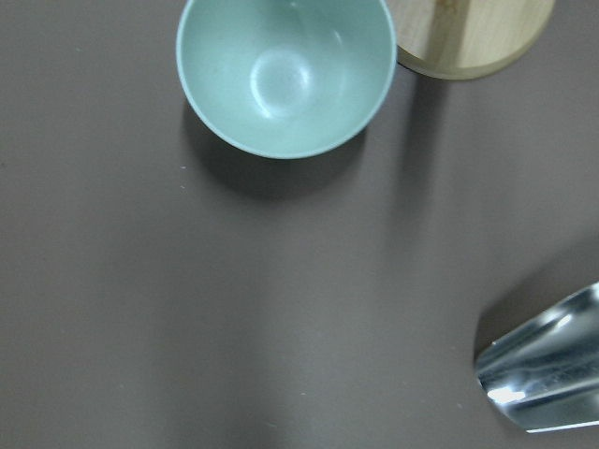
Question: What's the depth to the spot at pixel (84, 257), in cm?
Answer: Estimated at 31.5 cm.

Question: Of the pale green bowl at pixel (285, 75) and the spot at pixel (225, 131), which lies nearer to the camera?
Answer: the spot at pixel (225, 131)

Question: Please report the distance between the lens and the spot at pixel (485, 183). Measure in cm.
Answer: Its depth is about 31.8 cm.

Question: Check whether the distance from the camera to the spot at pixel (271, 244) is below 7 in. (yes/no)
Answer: No

